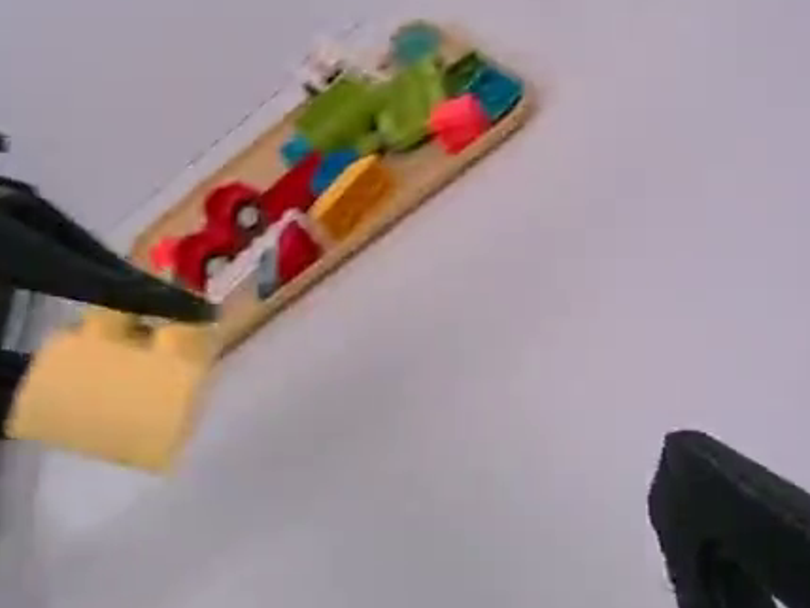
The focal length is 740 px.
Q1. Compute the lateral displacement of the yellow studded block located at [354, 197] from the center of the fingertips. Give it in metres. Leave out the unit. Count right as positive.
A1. 0.024

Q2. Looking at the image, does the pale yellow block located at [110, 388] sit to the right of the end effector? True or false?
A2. False

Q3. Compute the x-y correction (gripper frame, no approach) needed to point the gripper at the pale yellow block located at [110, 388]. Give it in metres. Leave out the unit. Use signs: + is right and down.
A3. -0.041, 0.023

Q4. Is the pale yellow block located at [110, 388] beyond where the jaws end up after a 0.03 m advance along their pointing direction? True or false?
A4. True

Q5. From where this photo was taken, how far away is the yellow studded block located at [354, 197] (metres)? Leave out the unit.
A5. 0.527

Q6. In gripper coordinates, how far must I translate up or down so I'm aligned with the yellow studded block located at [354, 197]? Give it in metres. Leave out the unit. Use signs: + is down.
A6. 0.151

